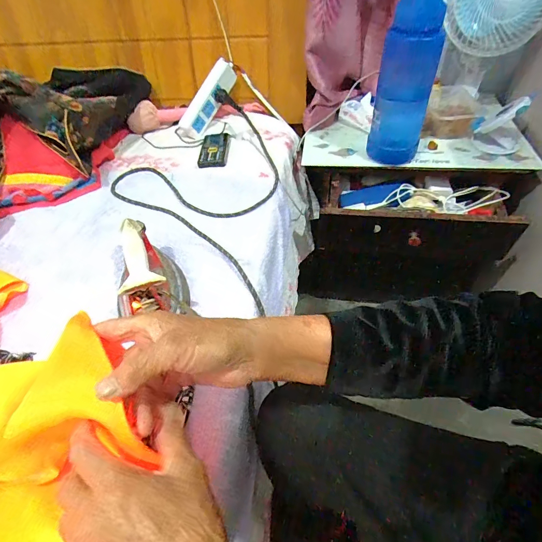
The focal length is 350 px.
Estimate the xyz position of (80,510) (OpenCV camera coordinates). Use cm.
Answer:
(-11.9, 14.9, 21.8)

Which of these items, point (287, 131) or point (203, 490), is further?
point (287, 131)

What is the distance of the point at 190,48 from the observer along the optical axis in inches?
31.60

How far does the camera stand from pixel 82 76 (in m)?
0.833

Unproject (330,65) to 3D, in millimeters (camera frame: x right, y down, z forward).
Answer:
(142, -492, 835)

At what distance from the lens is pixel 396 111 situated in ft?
2.209

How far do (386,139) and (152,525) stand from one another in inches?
28.95

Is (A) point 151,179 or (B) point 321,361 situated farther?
(A) point 151,179

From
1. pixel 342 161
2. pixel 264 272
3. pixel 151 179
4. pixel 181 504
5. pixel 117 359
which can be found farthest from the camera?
pixel 342 161

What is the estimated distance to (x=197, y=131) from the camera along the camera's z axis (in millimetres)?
828

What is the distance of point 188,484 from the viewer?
231mm

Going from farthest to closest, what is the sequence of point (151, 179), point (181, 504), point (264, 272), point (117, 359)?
point (151, 179)
point (264, 272)
point (117, 359)
point (181, 504)

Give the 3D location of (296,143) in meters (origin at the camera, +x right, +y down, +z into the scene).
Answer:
(0.064, -0.317, 0.865)

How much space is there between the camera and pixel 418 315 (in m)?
0.301

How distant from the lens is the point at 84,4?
805mm

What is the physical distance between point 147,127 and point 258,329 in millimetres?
737

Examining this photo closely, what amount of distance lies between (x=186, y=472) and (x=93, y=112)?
708 mm

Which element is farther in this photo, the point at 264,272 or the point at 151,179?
the point at 151,179

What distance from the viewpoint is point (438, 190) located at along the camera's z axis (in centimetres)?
77.3

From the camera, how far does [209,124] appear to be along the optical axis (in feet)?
2.713

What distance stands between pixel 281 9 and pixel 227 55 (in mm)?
156

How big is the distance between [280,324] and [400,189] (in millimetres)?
610

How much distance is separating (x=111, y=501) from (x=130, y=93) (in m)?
0.916
